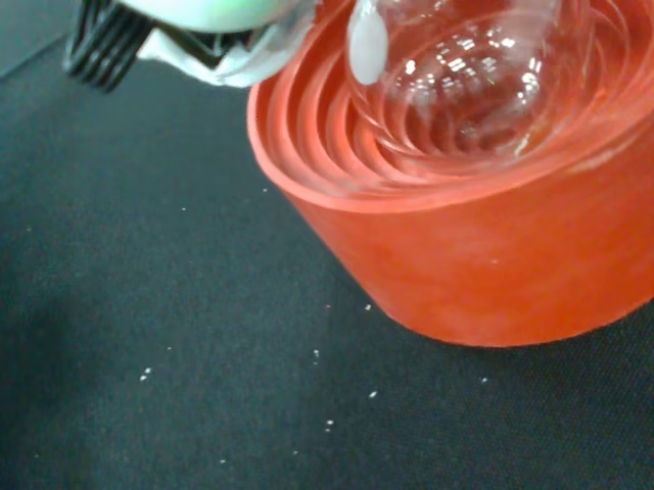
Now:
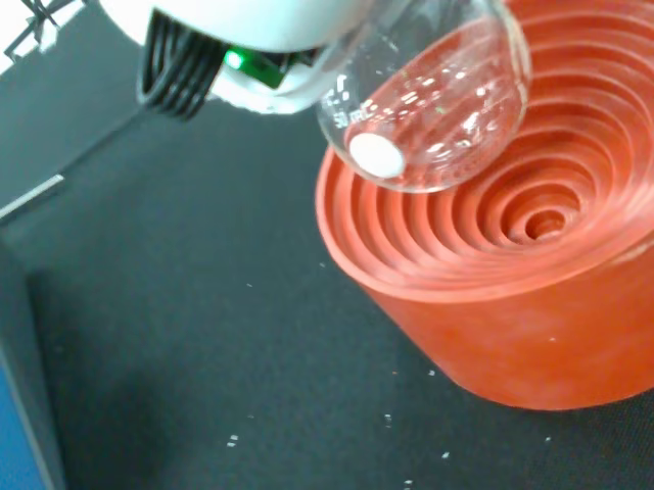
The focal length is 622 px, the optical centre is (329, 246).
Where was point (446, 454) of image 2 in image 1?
[373, 393]
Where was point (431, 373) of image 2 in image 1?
[367, 307]
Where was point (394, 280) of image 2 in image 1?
[325, 189]
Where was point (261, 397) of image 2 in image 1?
[182, 328]
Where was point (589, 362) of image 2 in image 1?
[534, 294]
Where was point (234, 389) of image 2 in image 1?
[155, 319]
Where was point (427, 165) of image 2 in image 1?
moved
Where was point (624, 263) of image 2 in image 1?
[584, 171]
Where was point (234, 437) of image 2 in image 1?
[149, 370]
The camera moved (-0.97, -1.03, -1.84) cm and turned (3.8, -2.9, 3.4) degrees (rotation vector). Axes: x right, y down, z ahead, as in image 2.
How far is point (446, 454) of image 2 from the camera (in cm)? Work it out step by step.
Same point in image 1: (373, 393)
Lens distortion: small
Without the rotation = (373, 393) rotated by (-3.8, 2.9, -3.4) degrees = (416, 434)
Parallax in x = 416 - 446 = -30 px
Pixels from centre = 416 - 329 = 87 px
Depth = (focal length * move right - pixels from centre * move ahead) / parallax = (622 * (-0.97) - 87 * (-1.84)) / (-30) = (-603.34 - (-160.08)) / (-30) = -443.26 / (-30) = 14.8 cm
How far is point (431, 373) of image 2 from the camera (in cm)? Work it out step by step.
Same point in image 1: (367, 307)
Lens distortion: small
Without the rotation = (367, 307) rotated by (-3.8, 2.9, -3.4) degrees = (404, 346)
Parallax in x = 404 - 431 = -27 px
Pixels from centre = 404 - 329 = 75 px
Depth = (focal length * move right - pixels from centre * move ahead) / parallax = (622 * (-0.97) - 75 * (-1.84)) / (-27) = (-603.34 - (-138)) / (-27) = -465.34 / (-27) = 17.2 cm
